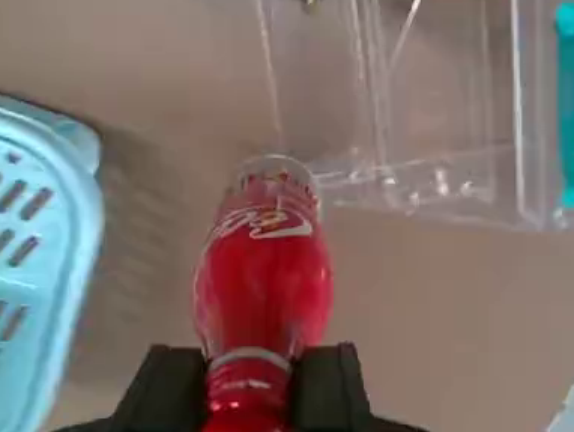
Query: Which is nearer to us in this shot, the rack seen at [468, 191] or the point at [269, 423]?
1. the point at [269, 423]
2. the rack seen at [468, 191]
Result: 1
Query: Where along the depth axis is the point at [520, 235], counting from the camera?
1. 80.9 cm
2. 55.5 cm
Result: 2
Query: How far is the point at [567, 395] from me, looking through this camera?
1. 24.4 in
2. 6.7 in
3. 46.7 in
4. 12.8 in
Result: 1
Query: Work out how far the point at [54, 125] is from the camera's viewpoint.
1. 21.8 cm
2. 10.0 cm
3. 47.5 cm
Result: 3
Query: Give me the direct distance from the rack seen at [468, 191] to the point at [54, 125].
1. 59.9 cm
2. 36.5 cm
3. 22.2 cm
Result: 2
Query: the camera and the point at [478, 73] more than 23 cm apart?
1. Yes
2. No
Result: 1
